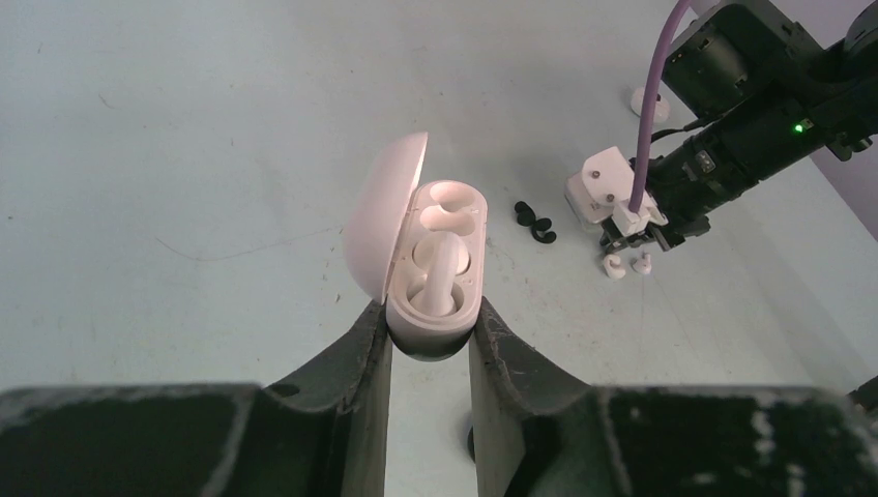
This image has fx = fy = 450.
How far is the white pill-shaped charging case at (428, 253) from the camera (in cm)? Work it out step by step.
Actual size: about 5.3 cm
Edges: (374, 167), (474, 325)
Size in the image = sqrt((474 - 374)^2 + (325 - 167)^2) = 187 px
Distance from the camera = focal length * actual size / size in the image = 450 * 5.3 / 187 = 12.8 cm
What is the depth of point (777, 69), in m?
0.28
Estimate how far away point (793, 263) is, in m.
0.56
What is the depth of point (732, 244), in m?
0.53
